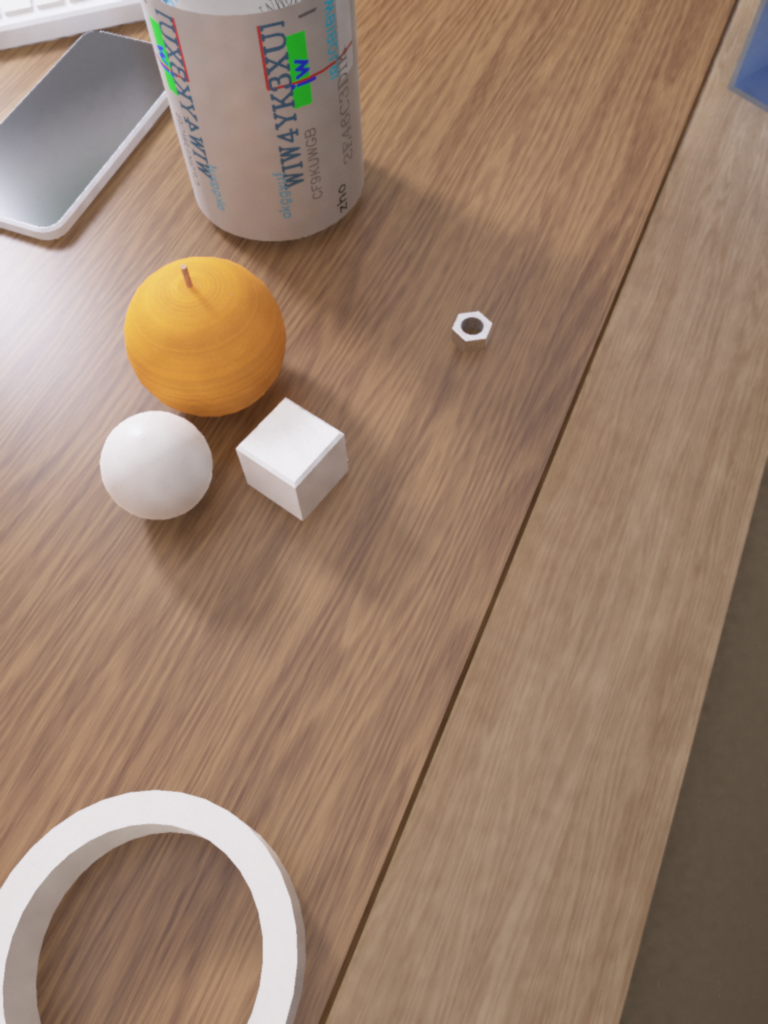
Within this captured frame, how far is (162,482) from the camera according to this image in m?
0.30

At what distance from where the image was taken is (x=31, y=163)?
423mm

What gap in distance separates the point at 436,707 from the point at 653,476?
864 mm

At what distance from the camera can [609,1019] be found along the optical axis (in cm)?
79.0

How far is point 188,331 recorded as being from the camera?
0.30 m

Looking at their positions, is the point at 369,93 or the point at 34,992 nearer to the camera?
the point at 34,992

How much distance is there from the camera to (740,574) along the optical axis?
38.85 inches

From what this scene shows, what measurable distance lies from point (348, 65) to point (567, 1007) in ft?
2.76

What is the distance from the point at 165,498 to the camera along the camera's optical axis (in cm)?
30.3

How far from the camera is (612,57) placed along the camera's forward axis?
468 mm

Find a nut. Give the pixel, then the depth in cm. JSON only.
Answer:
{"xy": [473, 324], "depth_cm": 37.1}

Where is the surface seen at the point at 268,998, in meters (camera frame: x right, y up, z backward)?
(-0.033, -0.140, -0.230)

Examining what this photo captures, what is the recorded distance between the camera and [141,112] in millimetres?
440

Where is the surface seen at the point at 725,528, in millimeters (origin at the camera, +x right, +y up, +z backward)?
(442, -21, -1038)

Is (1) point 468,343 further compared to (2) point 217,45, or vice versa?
(1) point 468,343

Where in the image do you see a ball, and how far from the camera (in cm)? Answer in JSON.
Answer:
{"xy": [156, 465], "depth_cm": 29.7}

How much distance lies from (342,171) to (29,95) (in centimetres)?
20.5

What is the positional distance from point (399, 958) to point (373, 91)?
0.78 meters

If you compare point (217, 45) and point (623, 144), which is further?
point (623, 144)
